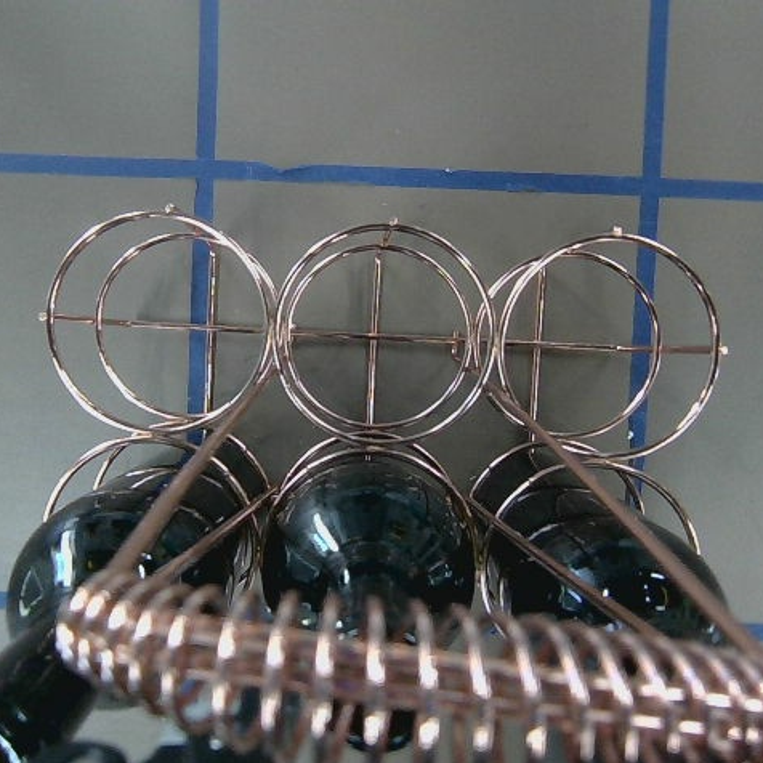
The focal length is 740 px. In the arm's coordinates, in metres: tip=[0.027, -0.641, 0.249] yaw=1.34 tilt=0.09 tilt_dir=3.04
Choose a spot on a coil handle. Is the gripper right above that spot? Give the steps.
Coil handle: at (448, 674)
Going straight down, the gripper lands at: (409, 658)
Error right in the image ≈ 0.004 m
Error up in the image ≈ 0.014 m, ignoring height (the point only appears below the landing spot because of the viewpoint)
Image right, in the arm's axes = (cos(yaw), sin(yaw)) = (cos(1.34), sin(1.34)) = (0.229, 0.973)
Image up, in the arm's axes = (-sin(yaw), cos(yaw)) = (-0.973, 0.229)
Move = error right * image right + error up * image up = 0.004 * (0.229, 0.973) + 0.014 * (-0.973, 0.229) = (-0.013, 0.007) m
Target = tip + move = (0.027, -0.641) + (-0.013, 0.007) = (0.014, -0.634) m
Distance to move = sqrt((-0.013)^2 + 0.007^2) = 0.015 m
Lined up (within 0.02 m)? 0.015 < 0.02, so yes
